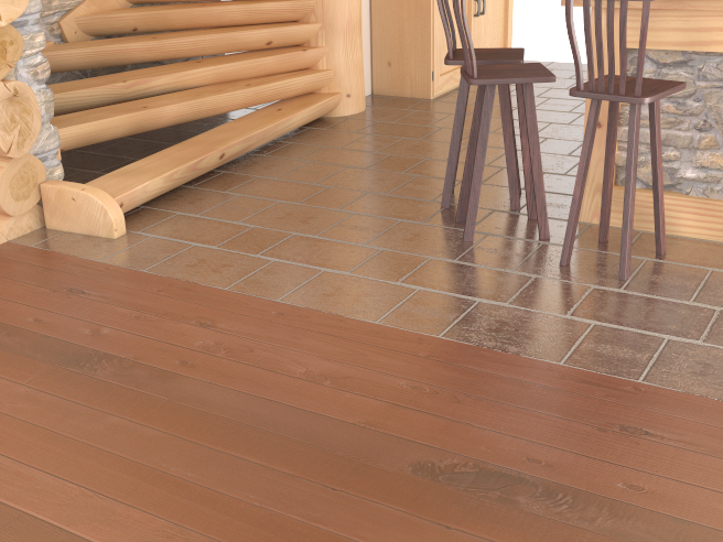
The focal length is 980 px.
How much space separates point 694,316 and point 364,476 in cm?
183

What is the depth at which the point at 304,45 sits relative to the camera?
7750mm

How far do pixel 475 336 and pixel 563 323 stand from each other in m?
0.40

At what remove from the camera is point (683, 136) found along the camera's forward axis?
5.04m

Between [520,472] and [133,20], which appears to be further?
[133,20]

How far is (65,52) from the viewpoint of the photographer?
676 cm

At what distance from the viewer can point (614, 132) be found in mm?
4804

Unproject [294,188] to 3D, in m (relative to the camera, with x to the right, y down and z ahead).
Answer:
(-0.42, -0.52, 6.11)

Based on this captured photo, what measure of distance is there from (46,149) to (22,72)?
458 mm

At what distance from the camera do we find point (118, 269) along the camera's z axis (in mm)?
4912

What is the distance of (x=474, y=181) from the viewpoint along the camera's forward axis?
506cm

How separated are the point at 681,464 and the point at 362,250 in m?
2.23

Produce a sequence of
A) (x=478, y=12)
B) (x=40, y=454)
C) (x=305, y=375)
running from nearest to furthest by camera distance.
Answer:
(x=40, y=454), (x=305, y=375), (x=478, y=12)

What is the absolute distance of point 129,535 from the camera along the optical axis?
291 centimetres

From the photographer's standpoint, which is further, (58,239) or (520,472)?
(58,239)

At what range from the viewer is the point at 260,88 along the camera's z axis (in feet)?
23.3

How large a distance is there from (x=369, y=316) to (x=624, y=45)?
160 cm

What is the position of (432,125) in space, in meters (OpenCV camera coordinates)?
(0.54, -1.12, 7.53)

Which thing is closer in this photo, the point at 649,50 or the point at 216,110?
the point at 649,50

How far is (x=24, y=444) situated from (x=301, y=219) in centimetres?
250

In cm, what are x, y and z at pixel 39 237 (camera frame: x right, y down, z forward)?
(-182, -19, 539)

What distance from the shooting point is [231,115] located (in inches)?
318

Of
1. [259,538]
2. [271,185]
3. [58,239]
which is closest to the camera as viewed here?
[259,538]
